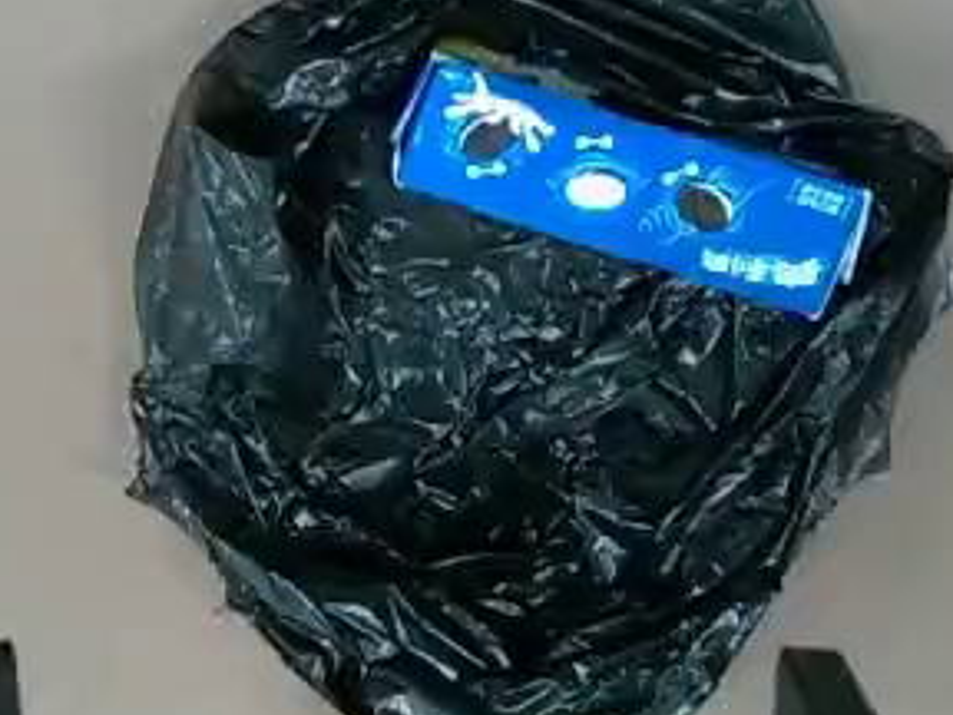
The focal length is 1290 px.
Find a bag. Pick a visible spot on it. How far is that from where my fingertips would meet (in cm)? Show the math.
Where the fingertips would meet: pixel (404, 666), depth ≈ 15.6 cm
Bag: pixel (504, 461), depth ≈ 57.7 cm
Forward = object depth − fingertip depth = 57.7 − 15.6 = 42.1 cm
Right of the fingertips ≈ 2.3 cm
Down from the fingertips ≈ 4.4 cm
Distance = √(forward² + right² + down²) = √(42.1² + 2.3² + 4.4²) = 42.4 cm
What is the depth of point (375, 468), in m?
0.58
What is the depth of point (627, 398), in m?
0.56
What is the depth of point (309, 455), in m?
0.58
